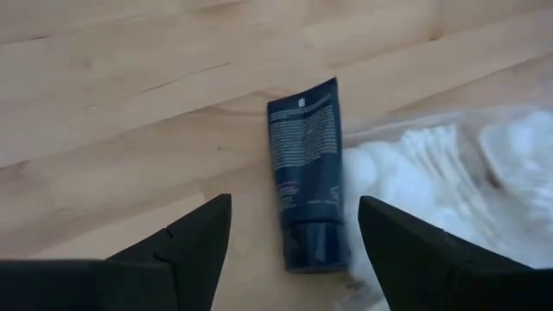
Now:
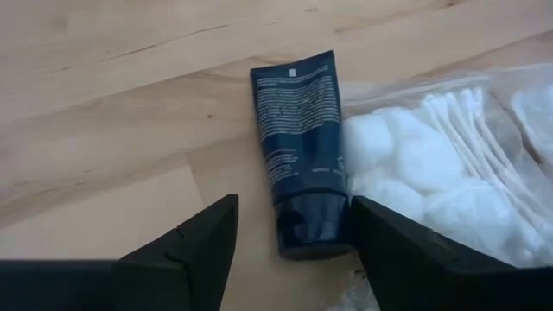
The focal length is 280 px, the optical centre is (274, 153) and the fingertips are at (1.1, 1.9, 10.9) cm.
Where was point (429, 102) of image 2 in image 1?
[408, 137]
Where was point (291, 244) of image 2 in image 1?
[296, 265]
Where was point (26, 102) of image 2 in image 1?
[58, 137]
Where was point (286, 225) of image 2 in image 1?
[292, 249]
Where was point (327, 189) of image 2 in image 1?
[327, 218]
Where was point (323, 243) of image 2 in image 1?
[323, 265]
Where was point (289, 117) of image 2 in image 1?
[296, 149]
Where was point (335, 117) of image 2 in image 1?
[334, 147]
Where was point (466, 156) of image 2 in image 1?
[440, 187]
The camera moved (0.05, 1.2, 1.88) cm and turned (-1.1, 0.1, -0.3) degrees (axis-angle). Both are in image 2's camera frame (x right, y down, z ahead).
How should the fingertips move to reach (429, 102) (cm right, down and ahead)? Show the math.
In image 1: (408, 137)
Lens distortion: small
Without the rotation = (408, 137) rotated by (1.1, -0.1, 0.3) degrees = (408, 132)
Shift in y = 132 - 102 = 30 px
Pixels from centre = 132 - 153 = -21 px
Depth = (focal length · move down - pixels from centre · move ahead) / shift = (280 · 1.2 - (-21) · 1.88) / 30 = (336 - (-39.48)) / 30 = 375.48 / 30 = 12.5 cm
Right of the camera = (x - centre x) · depth / focal length = (429 - 274) · 12.5 / 280 = 6.9 cm
Down from the camera = (y - centre y) · depth / focal length = (102 - 153) · 12.5 / 280 = -2.3 cm
From the fingertips = (right, down, depth) - fingertips = (6.9, -2.3, 12.5) - (1.1, 1.9, 10.9) = (5.8, -4.2, 1.6) cm
Between the fingers? no
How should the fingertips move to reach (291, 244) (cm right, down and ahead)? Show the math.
In image 1: (296, 265)
Lens distortion: small
Without the rotation = (296, 265) rotated by (1.1, -0.1, 0.3) degrees = (295, 259)
Shift in y = 259 - 244 = 15 px
Pixels from centre = 259 - 153 = 106 px
Depth = (focal length · move down - pixels from centre · move ahead) / shift = (280 · 1.2 - 106 · 1.88) / 15 = (336 - 199.28) / 15 = 136.72 / 15 = 9.1 cm
Right of the camera = (x - centre x) · depth / focal length = (291 - 274) · 9.1 / 280 = 0.6 cm
Down from the camera = (y - centre y) · depth / focal length = (244 - 153) · 9.1 / 280 = 3.0 cm
From the fingertips = (right, down, depth) - fingertips = (0.6, 3.0, 9.1) - (1.1, 1.9, 10.9) = (-0.5, 1.1, -1.8) cm
Between the fingers? yes
